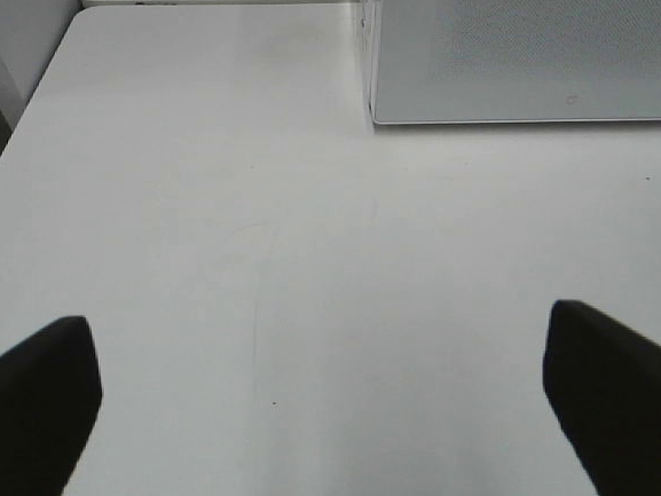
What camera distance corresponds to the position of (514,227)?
1.542 feet

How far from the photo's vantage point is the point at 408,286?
1.431 ft

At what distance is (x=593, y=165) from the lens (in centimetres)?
51.1

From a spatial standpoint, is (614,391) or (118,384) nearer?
(614,391)

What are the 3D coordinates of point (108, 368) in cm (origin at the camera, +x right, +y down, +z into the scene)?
(-15.4, 8.3, 39.8)

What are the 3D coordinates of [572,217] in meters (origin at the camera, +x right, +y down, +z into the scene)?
(0.201, -0.026, 0.476)

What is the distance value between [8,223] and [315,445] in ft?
1.05

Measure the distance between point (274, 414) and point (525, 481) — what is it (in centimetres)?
16.0

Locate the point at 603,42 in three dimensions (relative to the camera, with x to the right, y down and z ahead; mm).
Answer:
(220, -165, 455)

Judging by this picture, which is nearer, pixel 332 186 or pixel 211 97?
pixel 332 186

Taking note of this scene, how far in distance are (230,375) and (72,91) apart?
1.220 feet

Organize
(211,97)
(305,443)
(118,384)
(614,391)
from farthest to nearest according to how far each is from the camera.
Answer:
(211,97) > (118,384) > (305,443) > (614,391)

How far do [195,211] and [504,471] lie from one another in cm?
30.5

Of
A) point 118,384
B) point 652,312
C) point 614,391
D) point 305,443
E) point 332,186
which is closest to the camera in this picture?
point 614,391

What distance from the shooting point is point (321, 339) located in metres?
0.41

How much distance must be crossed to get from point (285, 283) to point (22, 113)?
364 millimetres

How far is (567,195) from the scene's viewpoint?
1.608 ft

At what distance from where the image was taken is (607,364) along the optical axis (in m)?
0.10

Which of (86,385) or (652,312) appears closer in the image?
(86,385)

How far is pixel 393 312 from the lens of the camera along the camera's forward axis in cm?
42.3

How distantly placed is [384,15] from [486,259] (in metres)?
0.21

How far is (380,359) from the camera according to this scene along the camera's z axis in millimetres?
401

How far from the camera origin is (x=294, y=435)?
0.37 metres
